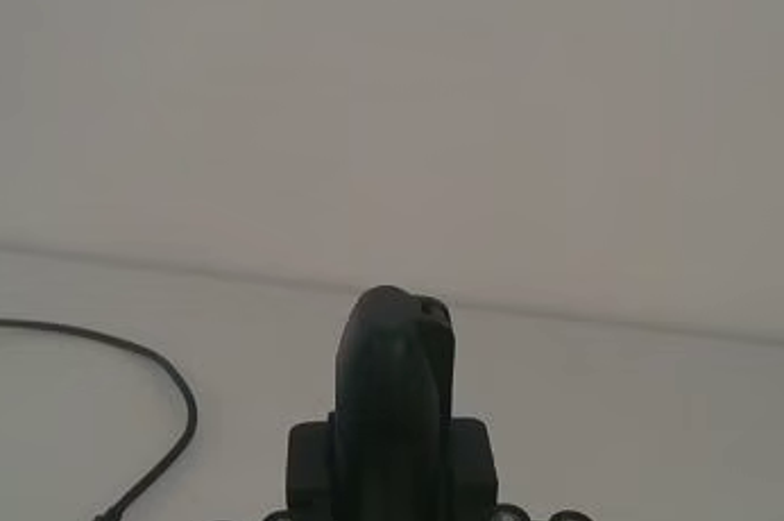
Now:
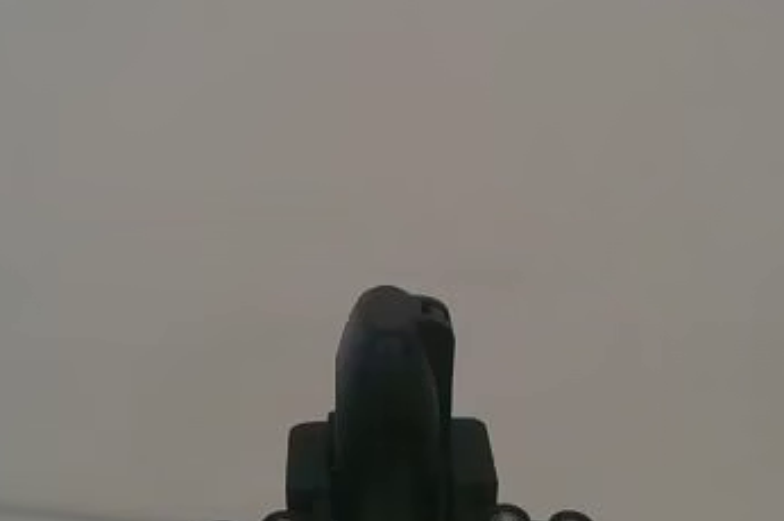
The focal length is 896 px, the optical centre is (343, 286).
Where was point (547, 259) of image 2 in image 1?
[544, 19]
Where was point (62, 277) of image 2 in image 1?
[71, 0]
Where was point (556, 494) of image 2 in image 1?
[518, 244]
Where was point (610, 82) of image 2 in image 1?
out of view
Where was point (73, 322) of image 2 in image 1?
[78, 48]
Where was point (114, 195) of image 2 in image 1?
out of view
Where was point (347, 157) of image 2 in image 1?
out of view
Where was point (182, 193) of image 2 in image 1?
out of view
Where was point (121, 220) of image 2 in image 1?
out of view
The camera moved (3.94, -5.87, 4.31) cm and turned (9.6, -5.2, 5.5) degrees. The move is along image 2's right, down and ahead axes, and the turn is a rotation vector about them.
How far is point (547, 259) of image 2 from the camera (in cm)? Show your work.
Match in image 1: (544, 19)
Lens distortion: small
Corrected for the turn = (544, 19) rotated by (-9.6, 5.2, -5.5) degrees = (603, 150)
Disparity in y = 150 - 259 = -109 px
Pixels from centre = 150 - 286 = -136 px
Depth = (focal length * move down - pixels from centre * move ahead) / disparity = (896 * (-5.87) - (-136) * 4.31) / (-109) = (-5259.52 - (-586.16)) / (-109) = -4673.36 / (-109) = 42.9 cm
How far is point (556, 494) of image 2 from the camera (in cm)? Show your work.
Match in image 1: (518, 244)
Lens distortion: small
Corrected for the turn = (518, 244) rotated by (-9.6, 5.2, -5.5) degrees = (608, 374)
Disparity in y = 374 - 494 = -120 px
Pixels from centre = 374 - 286 = 88 px
Depth = (focal length * move down - pixels from centre * move ahead) / disparity = (896 * (-5.87) - 88 * 4.31) / (-120) = (-5259.52 - 379.28) / (-120) = -5638.8 / (-120) = 47.0 cm
